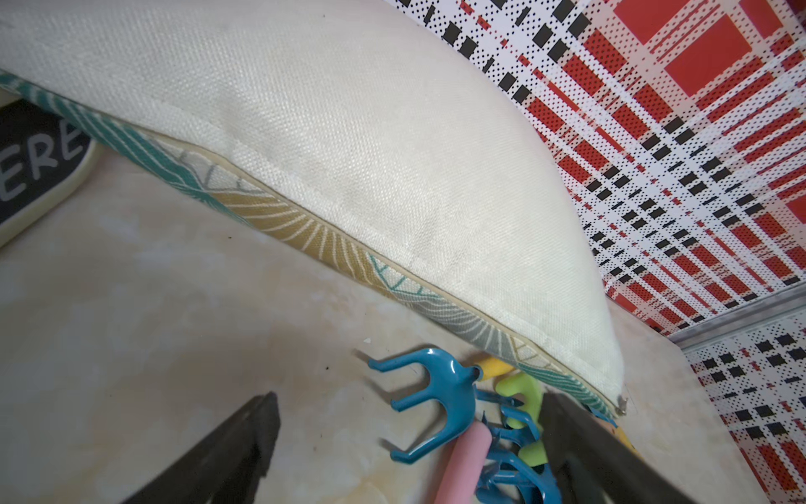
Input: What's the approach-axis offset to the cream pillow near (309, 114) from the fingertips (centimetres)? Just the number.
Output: 9.8
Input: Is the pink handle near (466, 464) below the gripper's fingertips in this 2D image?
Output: yes
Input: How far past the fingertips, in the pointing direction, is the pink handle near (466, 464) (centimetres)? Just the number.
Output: 5.9
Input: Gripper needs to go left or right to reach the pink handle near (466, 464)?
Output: right
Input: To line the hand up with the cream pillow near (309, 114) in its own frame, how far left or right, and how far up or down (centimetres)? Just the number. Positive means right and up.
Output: [-5.1, 8.0]
